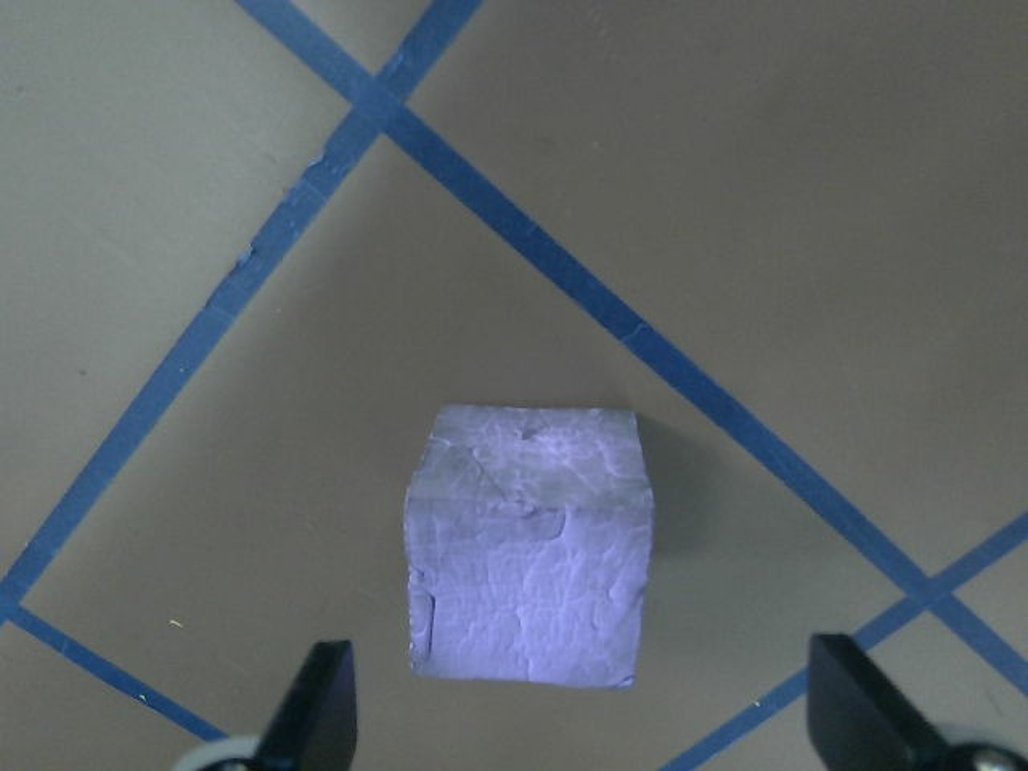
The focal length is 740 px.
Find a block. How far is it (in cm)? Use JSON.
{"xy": [530, 513], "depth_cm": 18.3}
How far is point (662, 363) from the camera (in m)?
0.230
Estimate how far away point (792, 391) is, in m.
0.231
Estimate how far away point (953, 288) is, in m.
0.216
